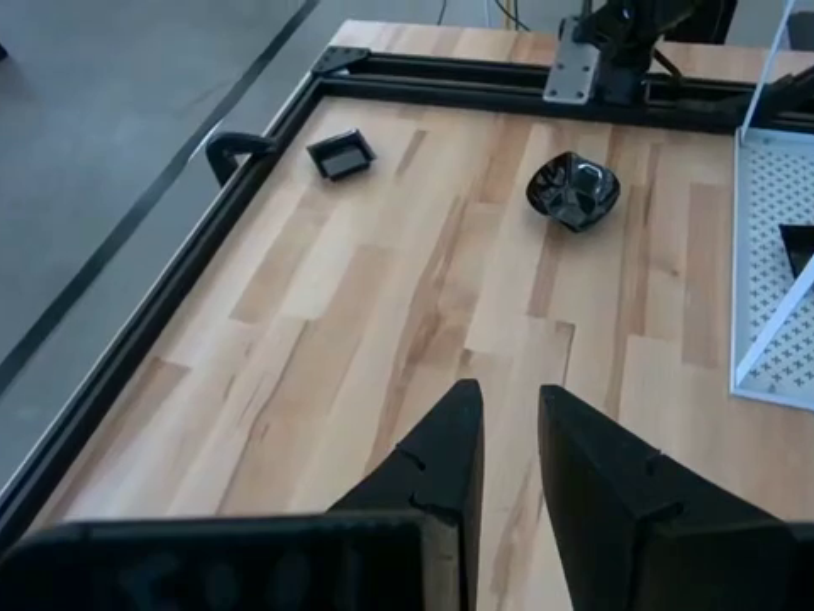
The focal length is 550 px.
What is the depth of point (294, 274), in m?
0.53
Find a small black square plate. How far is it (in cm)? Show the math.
Pixel: (341, 153)
Edge pixels: (316, 165), (367, 145)
Size in the image = √((367 − 316)² + (165 − 145)²) = 55 px
Real size ≈ 5.9 cm
Depth = focal length × real size / size in the image = 550 × 5.9 / 55 = 59.0 cm
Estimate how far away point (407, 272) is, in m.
0.52
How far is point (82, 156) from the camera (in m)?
2.11
